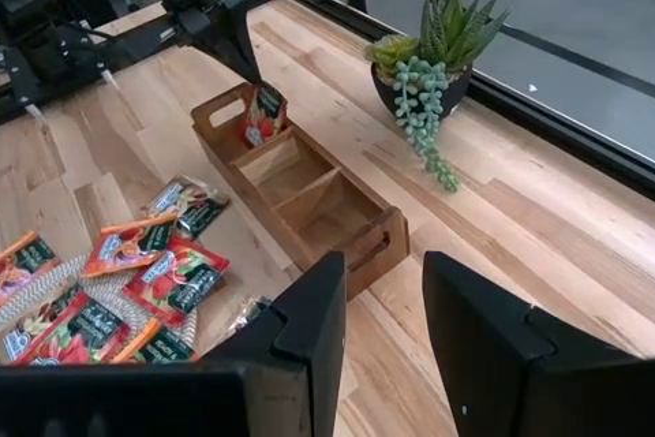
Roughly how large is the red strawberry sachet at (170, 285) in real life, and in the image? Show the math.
Actual size: about 6.5 cm
Edges: (148, 309), (205, 249)
Size in pixels = sqrt((205 - 148)^2 + (309 - 249)^2) = 83 px
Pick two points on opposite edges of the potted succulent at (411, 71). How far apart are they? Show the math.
Actual size: about 10.3 cm
Edges: (366, 58), (465, 87)
Size in pixels = sqrt((465 - 366)^2 + (87 - 58)^2) = 103 px
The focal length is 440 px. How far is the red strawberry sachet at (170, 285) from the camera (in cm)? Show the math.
Depth = focal length * actual size / size in pixels = 440 * 6.5 / 83 = 34.5 cm
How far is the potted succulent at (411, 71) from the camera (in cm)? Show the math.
Depth = focal length * actual size / size in pixels = 440 * 10.3 / 103 = 44.0 cm
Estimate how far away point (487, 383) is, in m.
0.07
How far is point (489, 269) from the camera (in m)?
0.35
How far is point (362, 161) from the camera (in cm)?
44.8
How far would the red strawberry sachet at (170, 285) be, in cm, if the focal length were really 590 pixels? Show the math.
Depth = focal length * actual size / size in pixels = 590 * 6.5 / 83 = 46.2 cm
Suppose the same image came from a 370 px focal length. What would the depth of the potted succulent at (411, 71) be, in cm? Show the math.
Depth = focal length * actual size / size in pixels = 370 * 10.3 / 103 = 37.0 cm
